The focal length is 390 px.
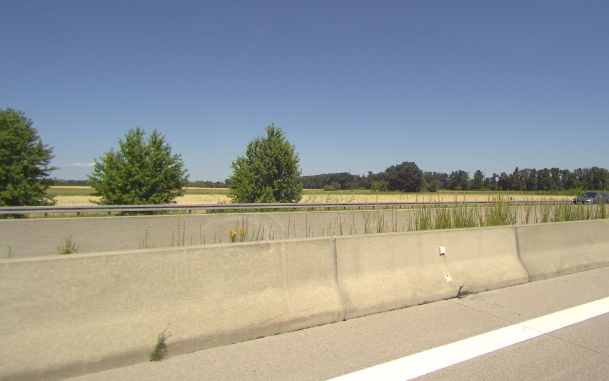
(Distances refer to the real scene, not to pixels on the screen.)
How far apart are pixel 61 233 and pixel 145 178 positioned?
20.6 meters

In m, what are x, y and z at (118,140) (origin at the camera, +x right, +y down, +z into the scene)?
(-11.21, -2.91, 24.21)

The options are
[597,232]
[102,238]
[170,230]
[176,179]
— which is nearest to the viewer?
[102,238]

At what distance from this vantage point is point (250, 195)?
2903 centimetres

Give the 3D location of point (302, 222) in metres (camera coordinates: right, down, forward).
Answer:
(-0.03, 0.54, 6.80)

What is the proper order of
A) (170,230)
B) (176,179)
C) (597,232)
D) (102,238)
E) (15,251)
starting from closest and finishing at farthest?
(15,251) → (102,238) → (170,230) → (597,232) → (176,179)

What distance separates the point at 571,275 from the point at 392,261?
3.58 m

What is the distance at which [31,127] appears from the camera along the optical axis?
23003mm

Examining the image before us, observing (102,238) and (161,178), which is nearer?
(102,238)

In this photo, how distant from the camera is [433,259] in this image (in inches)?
204

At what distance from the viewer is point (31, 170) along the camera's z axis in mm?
23928

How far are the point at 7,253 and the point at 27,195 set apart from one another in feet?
68.2

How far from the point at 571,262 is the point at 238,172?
2382cm

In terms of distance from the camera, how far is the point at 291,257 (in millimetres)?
4157

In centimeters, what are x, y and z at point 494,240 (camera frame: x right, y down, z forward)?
(294, 75, 588)

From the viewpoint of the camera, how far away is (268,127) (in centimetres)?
2914

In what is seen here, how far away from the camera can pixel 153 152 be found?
2494 centimetres

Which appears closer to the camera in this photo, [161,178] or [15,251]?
[15,251]

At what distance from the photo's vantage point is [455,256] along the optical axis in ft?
17.7

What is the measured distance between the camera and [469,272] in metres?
5.32

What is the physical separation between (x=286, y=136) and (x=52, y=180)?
1495 cm

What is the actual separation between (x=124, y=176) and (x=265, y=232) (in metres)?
20.9

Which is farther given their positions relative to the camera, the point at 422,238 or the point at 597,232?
the point at 597,232
